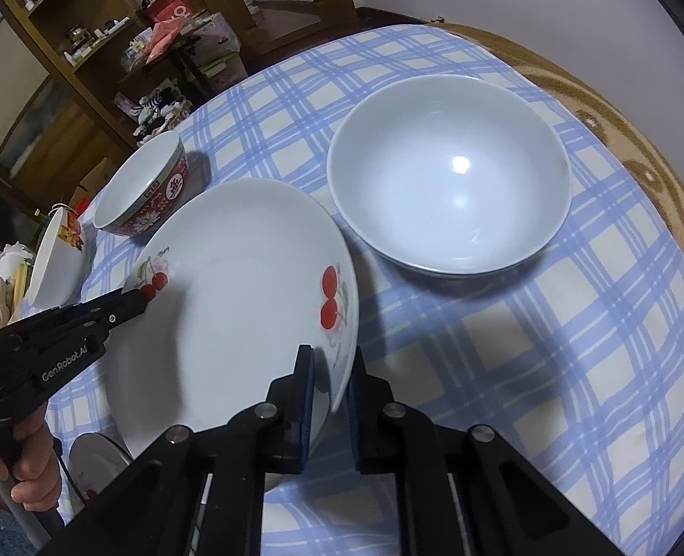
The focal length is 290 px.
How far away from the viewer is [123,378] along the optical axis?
149 millimetres

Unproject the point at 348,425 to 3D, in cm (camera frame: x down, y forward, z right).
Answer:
(6.7, 12.0, 0.3)

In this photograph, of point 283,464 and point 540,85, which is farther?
point 540,85

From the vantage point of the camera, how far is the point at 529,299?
12.4cm

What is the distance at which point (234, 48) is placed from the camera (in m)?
0.99

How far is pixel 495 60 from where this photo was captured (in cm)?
20.3

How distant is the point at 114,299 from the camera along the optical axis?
0.490ft

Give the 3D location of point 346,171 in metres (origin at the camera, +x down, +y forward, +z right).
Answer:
(-0.049, 0.127, 0.002)

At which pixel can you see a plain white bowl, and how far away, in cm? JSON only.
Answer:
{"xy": [447, 180], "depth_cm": 14.5}

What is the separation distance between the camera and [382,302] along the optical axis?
14.0 cm

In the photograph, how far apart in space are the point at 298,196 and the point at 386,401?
0.10 meters

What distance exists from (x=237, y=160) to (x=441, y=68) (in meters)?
0.20

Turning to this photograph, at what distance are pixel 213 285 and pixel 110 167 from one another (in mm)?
1196

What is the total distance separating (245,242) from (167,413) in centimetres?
12.3

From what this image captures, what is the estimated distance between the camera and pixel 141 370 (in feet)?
0.52

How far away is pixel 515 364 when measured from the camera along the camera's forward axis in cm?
11.3

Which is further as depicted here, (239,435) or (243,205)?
(243,205)

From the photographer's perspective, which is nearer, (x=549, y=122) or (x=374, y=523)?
(x=374, y=523)
